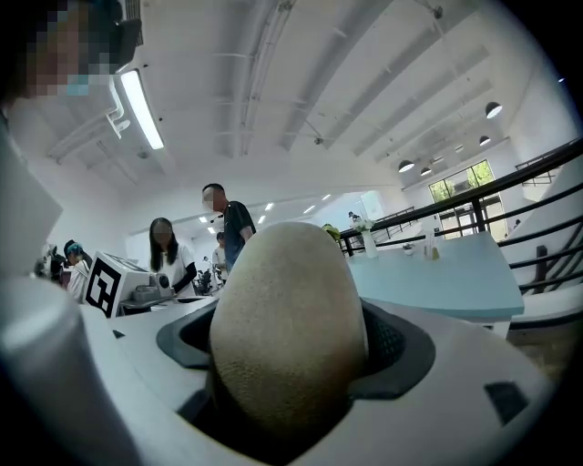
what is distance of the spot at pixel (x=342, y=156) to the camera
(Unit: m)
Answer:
4.431 m
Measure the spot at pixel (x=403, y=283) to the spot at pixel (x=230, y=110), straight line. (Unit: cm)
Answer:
315.5 cm
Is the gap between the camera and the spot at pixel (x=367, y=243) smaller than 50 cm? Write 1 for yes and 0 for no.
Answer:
0
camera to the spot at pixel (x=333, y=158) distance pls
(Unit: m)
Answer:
4.235 m
